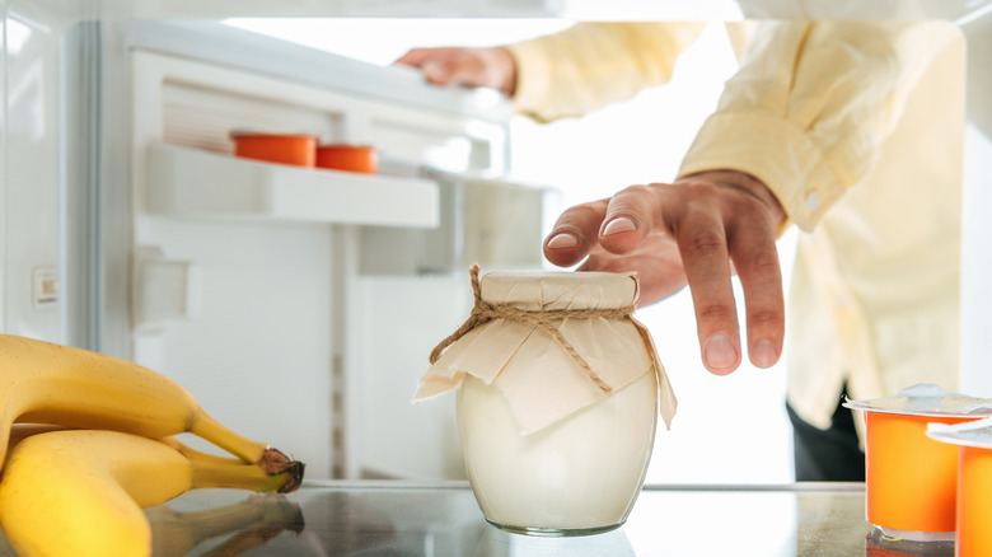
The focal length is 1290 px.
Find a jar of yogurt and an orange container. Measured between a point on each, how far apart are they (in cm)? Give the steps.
Jar of yogurt: at (555, 398), depth ≈ 56.0 cm
Orange container: at (911, 473), depth ≈ 57.6 cm
Difference across the image ≈ 16.3 cm
Depth difference = 57.6 - 56.0 = 1.6 cm
Distance = sqrt(difference across the image^2 + depth difference^2) = sqrt(16.3^2 + 1.6^2) = 16.4 cm
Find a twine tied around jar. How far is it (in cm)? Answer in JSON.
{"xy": [532, 318], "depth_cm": 58.0}
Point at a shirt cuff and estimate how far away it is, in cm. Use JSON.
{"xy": [770, 162], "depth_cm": 74.9}
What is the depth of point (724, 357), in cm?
58.9
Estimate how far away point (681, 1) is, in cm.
66.0
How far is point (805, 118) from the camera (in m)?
0.80
